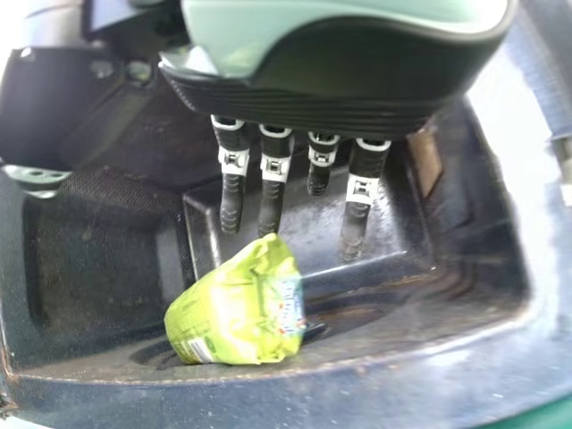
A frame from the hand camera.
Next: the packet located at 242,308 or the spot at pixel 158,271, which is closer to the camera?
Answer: the packet located at 242,308
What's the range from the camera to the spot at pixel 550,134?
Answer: 97 mm
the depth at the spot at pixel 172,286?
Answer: 372 mm
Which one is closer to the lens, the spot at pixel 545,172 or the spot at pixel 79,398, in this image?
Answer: the spot at pixel 545,172
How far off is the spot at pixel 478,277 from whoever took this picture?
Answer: 172 mm
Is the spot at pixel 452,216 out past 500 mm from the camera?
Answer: no
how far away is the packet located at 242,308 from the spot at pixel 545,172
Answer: 128 mm
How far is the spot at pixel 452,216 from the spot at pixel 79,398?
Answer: 253 mm
